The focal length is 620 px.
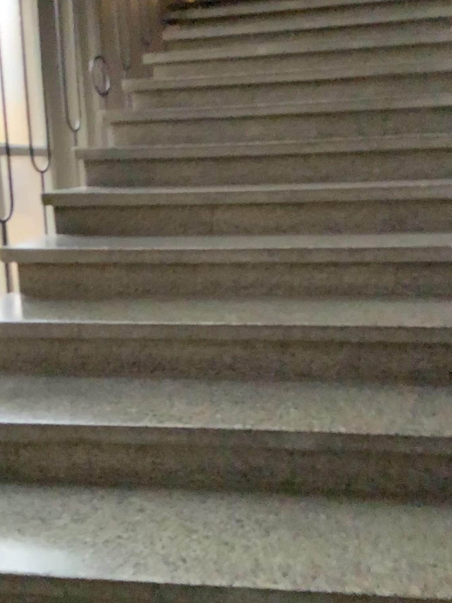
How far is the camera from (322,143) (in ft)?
8.29

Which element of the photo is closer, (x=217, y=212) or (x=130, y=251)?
(x=130, y=251)

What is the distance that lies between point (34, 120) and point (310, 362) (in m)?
2.35

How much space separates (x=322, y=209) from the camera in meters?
2.22

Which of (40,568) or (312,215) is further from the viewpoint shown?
(312,215)

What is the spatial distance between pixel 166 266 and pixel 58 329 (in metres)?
0.41

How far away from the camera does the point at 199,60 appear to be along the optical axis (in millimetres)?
3378

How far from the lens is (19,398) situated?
1606 mm

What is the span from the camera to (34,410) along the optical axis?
152 centimetres

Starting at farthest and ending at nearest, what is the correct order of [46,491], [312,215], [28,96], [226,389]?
[28,96]
[312,215]
[226,389]
[46,491]

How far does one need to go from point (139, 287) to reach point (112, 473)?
658 millimetres

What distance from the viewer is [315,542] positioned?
123 cm

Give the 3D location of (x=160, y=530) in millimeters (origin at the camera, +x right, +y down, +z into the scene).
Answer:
(-134, 466, 1285)

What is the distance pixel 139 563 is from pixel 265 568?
237 millimetres

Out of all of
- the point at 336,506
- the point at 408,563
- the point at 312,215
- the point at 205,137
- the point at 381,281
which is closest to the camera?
the point at 408,563

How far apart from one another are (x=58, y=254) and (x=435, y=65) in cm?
204

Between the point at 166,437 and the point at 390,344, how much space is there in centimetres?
62

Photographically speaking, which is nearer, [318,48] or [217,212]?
[217,212]

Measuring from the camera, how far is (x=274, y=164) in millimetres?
2450

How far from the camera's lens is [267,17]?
3767mm

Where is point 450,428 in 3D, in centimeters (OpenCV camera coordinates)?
(49, 28, 136)

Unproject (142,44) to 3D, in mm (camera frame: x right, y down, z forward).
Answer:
(-481, -1477, 3569)

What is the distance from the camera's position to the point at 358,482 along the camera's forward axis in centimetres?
140
